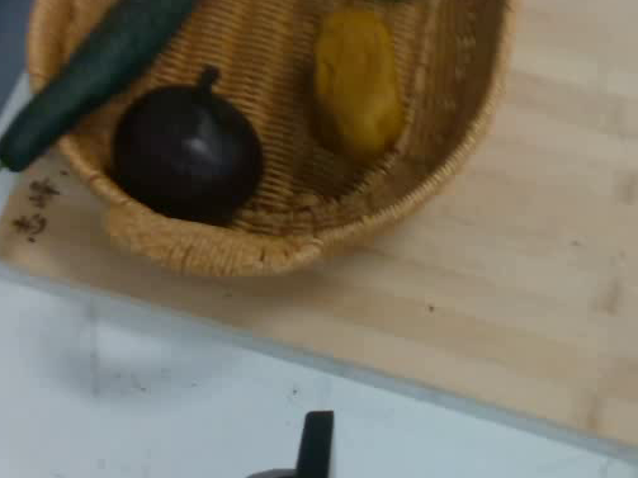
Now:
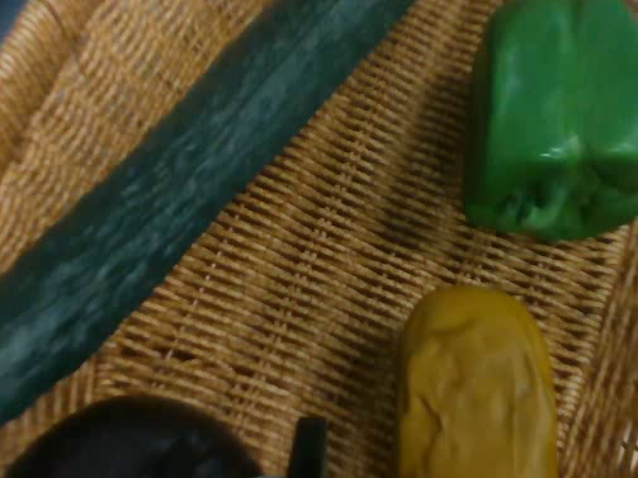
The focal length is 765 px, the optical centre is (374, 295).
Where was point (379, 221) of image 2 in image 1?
[296, 6]
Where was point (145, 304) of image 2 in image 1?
[166, 68]
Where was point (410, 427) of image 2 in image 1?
[319, 77]
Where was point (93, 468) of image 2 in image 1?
[160, 104]
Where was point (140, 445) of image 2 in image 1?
[181, 94]
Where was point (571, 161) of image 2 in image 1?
out of view
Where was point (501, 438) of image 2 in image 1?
[365, 71]
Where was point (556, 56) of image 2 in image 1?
out of view
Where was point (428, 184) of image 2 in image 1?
out of view
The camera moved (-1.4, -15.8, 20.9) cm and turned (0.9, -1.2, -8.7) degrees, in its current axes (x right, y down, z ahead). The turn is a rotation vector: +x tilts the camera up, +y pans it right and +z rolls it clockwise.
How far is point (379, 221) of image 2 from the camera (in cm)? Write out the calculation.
Match in image 1: (296, 6)
Lens distortion: small
Corrected for the turn = (296, 6) rotated by (-0.9, 1.2, 8.7) degrees = (356, 13)
Shift in y = 13 - 221 = -208 px
Pixels from centre = 13 - 295 = -282 px
Depth = (focal length * move down - pixels from centre * move ahead) / shift = (765 * (-15.8) - (-282) * 20.9) / (-208) = (-12087 - (-5893.8)) / (-208) = -6193.2 / (-208) = 29.8 cm
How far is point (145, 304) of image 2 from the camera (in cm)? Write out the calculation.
Match in image 1: (166, 68)
Lens distortion: small
Corrected for the turn = (166, 68) rotated by (-0.9, 1.2, 8.7) degrees = (219, 55)
Shift in y = 55 - 304 = -249 px
Pixels from centre = 55 - 295 = -240 px
Depth = (focal length * move down - pixels from centre * move ahead) / shift = (765 * (-15.8) - (-240) * 20.9) / (-249) = (-12087 - (-5016)) / (-249) = -7071 / (-249) = 28.4 cm
